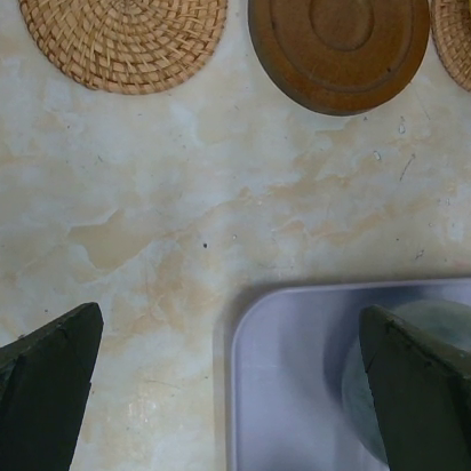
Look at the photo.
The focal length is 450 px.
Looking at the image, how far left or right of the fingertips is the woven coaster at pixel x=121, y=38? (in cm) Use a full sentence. To line the gripper up with the woven coaster at pixel x=121, y=38, it needs to move 6 centimeters left.
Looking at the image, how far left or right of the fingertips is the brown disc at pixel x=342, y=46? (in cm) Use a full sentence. To line the gripper up with the brown disc at pixel x=342, y=46, it needs to move 6 centimeters right.
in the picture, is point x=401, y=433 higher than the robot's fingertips No.
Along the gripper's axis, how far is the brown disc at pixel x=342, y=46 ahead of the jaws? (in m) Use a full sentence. The along-axis distance from the fingertips to the brown disc at pixel x=342, y=46 works out to 0.18 meters.
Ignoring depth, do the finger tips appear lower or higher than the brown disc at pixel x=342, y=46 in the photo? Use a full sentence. The finger tips are lower in the photo.
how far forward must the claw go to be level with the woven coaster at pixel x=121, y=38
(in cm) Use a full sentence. Along the gripper's pointing direction, the woven coaster at pixel x=121, y=38 lies ahead of the fingertips by 15 centimeters.
